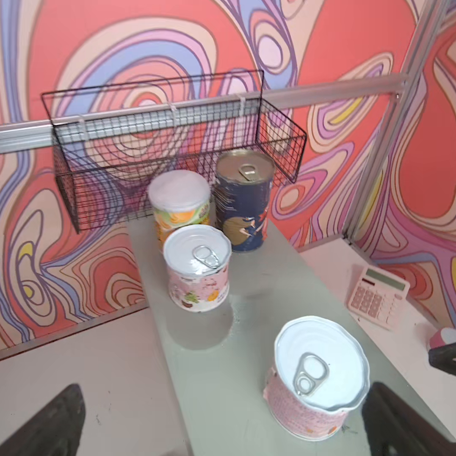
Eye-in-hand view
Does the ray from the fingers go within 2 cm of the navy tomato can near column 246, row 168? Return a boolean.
false
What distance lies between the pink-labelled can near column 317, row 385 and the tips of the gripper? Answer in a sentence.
The gap between the jaw tips and the pink-labelled can near column 317, row 385 is about 15.1 cm.
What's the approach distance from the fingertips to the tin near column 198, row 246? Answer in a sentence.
The fingertips would draw level with the tin near column 198, row 246 after a forward move of 22.2 cm.
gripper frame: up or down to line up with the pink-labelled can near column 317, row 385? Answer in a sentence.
In the gripper's frame, the vertical direction toward the pink-labelled can near column 317, row 385 is down.
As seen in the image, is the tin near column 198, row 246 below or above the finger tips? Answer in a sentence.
In the image, the tin near column 198, row 246 is above the finger tips.
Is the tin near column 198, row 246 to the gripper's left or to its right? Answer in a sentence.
In the photo, the tin near column 198, row 246 is found to the left of the gripper.
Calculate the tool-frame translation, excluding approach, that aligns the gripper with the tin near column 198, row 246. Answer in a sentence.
In the end effector's frame, pointing the fingers straight at the tin near column 198, row 246 calls for a shift of 2.3 cm left and 6.1 cm down.
